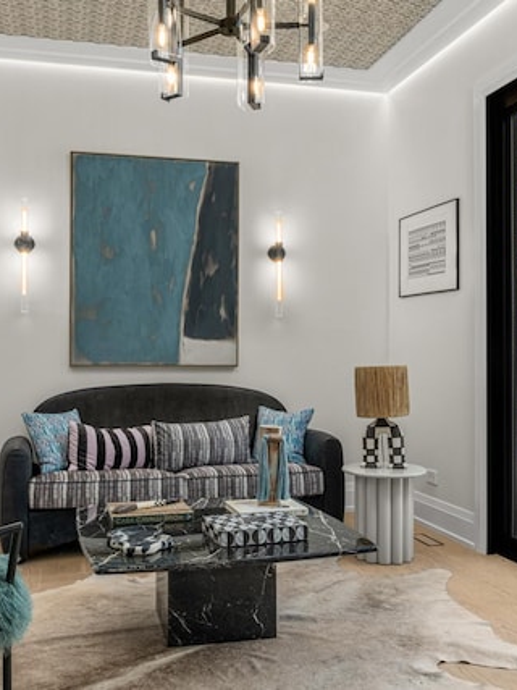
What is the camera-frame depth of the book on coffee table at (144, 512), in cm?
297.5
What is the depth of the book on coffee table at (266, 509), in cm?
313.2
